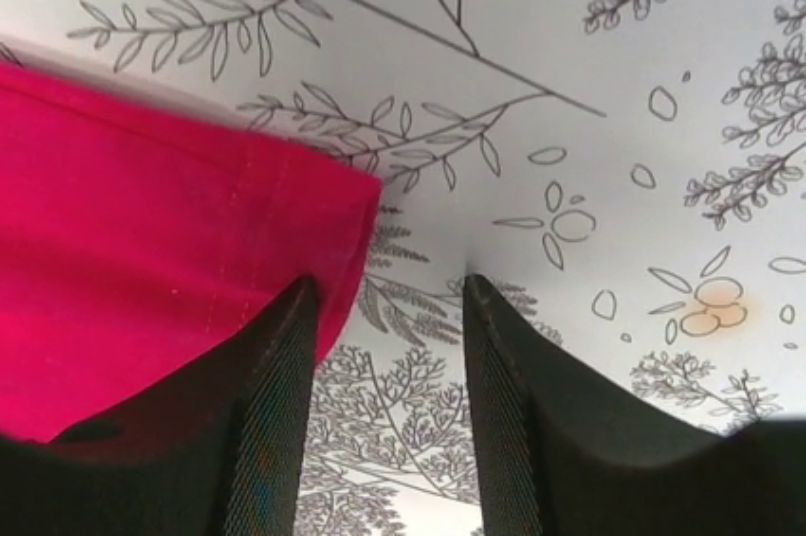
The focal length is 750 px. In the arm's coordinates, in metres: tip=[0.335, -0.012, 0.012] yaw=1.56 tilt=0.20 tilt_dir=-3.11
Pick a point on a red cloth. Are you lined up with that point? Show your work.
Red cloth: pixel (21, 243)
Spot straight below the gripper: (388, 282)
Offset right in the picture ~ -0.068 m
Offset up in the picture ~ 0.014 m
Picture right, in the arm's axes = (cos(yaw), sin(yaw)) = (cos(1.56), sin(1.56)) = (0.011, 1.000)
Picture up, in the arm's axes = (-sin(yaw), cos(yaw)) = (-1.000, 0.011)
Move = offset right * picture right + offset up * picture up = -0.068 * (0.011, 1.000) + 0.014 * (-1.000, 0.011) = (-0.015, -0.068) m
Goal = tip + move = (0.335, -0.012) + (-0.015, -0.068) = (0.320, -0.080) m
Length of the move = sqrt((-0.015)**2 + (-0.068)**2) = 0.070 m
Lined up (within 0.02 m)? 0.070 >= 0.02, so no
